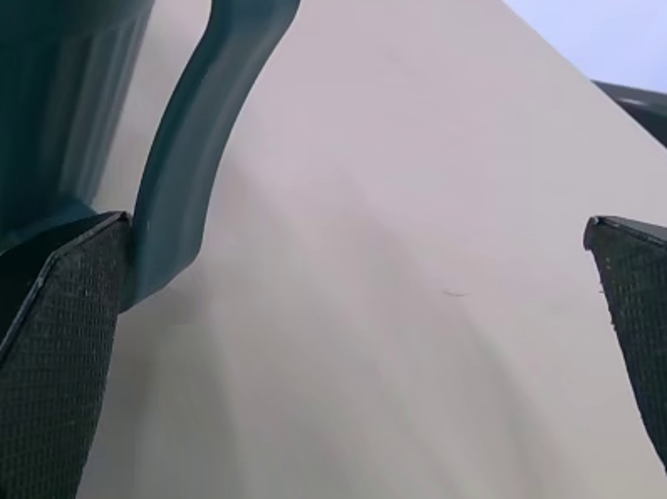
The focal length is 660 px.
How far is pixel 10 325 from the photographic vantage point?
6.1 cm

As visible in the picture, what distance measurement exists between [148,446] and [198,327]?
2.9 centimetres

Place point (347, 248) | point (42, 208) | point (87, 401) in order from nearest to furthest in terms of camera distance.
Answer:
point (87, 401) < point (42, 208) < point (347, 248)

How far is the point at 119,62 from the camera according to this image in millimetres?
109

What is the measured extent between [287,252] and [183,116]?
0.074 m

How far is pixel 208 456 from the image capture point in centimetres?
11.5

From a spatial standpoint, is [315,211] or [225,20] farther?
[315,211]

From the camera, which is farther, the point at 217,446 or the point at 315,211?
the point at 315,211

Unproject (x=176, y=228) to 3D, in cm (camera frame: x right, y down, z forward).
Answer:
(-2.4, -0.3, 10.1)

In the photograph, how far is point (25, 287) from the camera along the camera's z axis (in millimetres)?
66

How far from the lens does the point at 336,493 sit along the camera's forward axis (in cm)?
12.3

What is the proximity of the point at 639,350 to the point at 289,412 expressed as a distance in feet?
0.209

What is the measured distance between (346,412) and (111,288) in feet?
0.217

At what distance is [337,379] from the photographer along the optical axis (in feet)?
0.465

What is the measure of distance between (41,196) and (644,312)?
9.6 centimetres

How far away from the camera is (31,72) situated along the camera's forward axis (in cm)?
9.3

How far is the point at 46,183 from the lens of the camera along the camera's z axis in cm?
11.1

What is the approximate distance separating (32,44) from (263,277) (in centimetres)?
7.6

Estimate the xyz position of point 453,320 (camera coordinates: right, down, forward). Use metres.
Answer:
(0.028, 0.017, 0.163)

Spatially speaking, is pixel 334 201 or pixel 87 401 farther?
pixel 334 201

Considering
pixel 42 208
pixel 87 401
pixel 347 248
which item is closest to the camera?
pixel 87 401

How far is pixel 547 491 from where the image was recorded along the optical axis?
139 mm

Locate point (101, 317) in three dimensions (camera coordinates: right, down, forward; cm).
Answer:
(-3.0, 0.9, 8.3)
